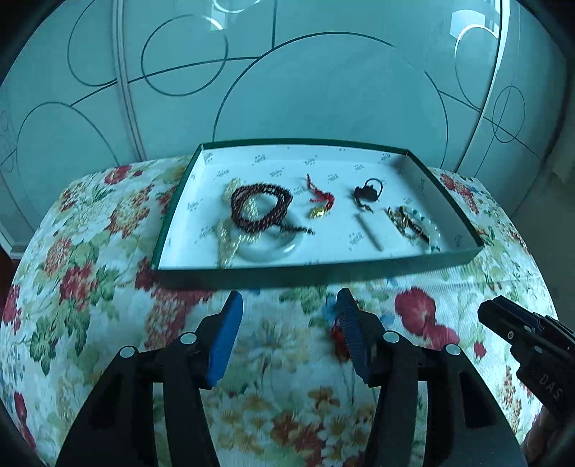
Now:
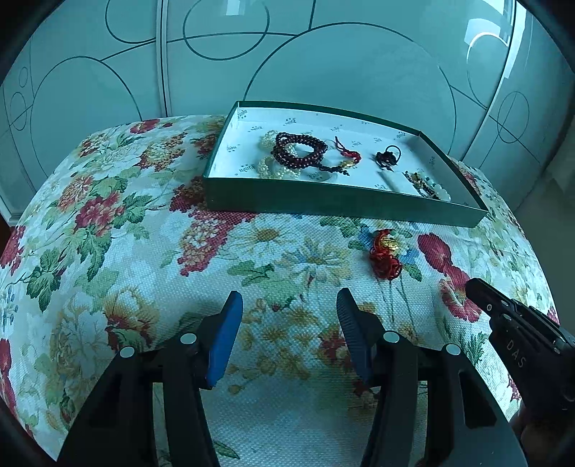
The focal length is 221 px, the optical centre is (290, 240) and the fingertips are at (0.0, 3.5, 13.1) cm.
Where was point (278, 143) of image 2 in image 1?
[233, 205]
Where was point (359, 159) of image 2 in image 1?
[332, 202]
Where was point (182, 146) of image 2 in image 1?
[148, 203]
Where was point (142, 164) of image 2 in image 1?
[112, 228]
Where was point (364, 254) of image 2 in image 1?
[326, 332]
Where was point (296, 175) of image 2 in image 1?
[255, 242]
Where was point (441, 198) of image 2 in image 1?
[429, 236]
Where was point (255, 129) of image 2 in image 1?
[221, 174]
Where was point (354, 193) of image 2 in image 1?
[315, 267]
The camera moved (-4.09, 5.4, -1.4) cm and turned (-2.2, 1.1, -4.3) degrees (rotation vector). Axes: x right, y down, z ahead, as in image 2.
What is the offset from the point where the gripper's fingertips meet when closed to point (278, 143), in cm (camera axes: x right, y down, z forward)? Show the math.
Same point in image 1: (233, 205)
Lens distortion: too large to triangulate
Depth by eye ≈ 20.4 cm
Right of the camera ≈ -1.2 cm
Down from the camera ≈ -9.6 cm
From the fingertips = (right, down, depth) - fingertips = (-1.2, -9.6, 20.4) - (0.0, 3.5, 13.1) = (-1.2, -13.1, 7.3) cm
Would the fingertips close on that exact spot? no
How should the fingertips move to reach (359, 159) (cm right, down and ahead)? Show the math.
Same point in image 1: (332, 202)
Lens distortion: too large to triangulate
Depth by eye ≈ 25.1 cm
Right of the camera ≈ 8.6 cm
Down from the camera ≈ -10.0 cm
From the fingertips = (right, down, depth) - fingertips = (8.6, -10.0, 25.1) - (0.0, 3.5, 13.1) = (8.6, -13.5, 12.0) cm
Would the fingertips close on that exact spot? no
